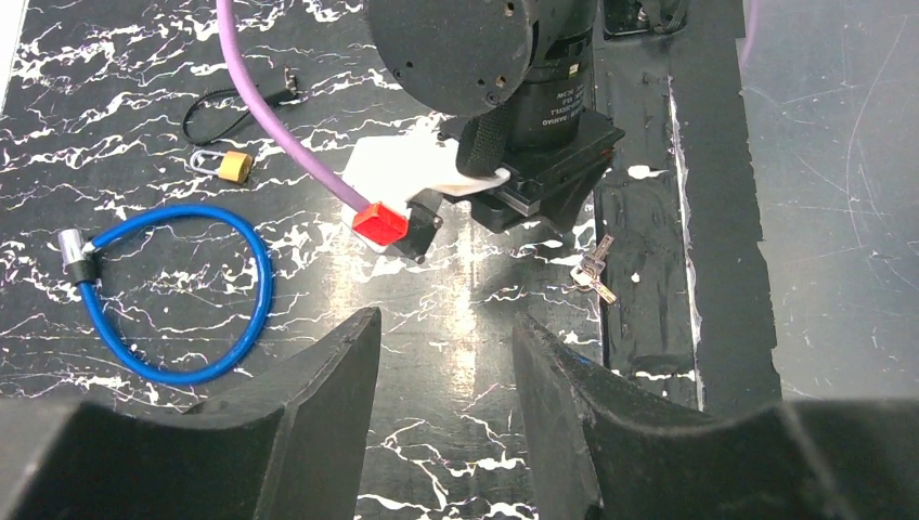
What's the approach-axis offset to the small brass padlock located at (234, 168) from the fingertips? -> 29.0 centimeters or so.
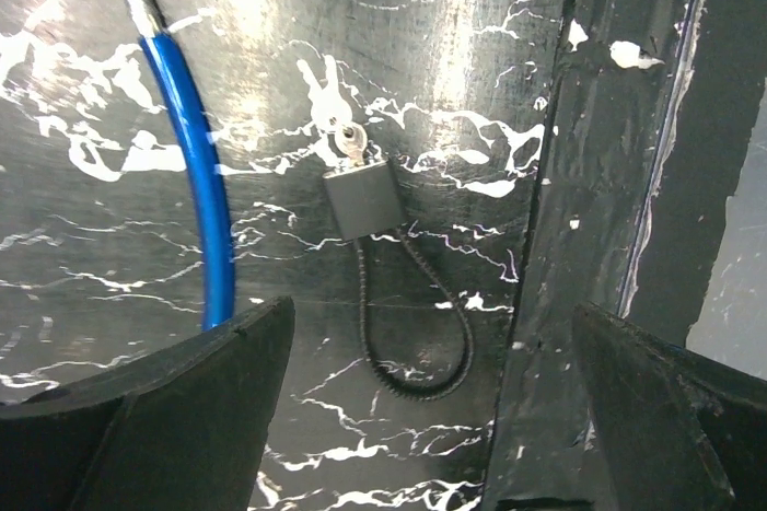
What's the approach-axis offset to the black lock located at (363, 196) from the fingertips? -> 8.5 centimeters or so.
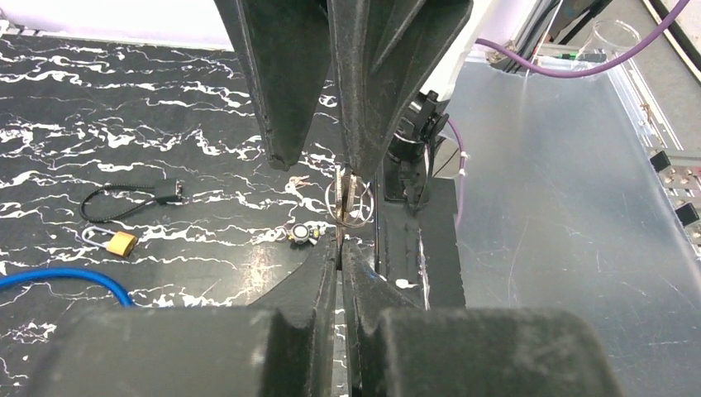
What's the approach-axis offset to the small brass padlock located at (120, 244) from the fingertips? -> 17.8 centimeters or so.
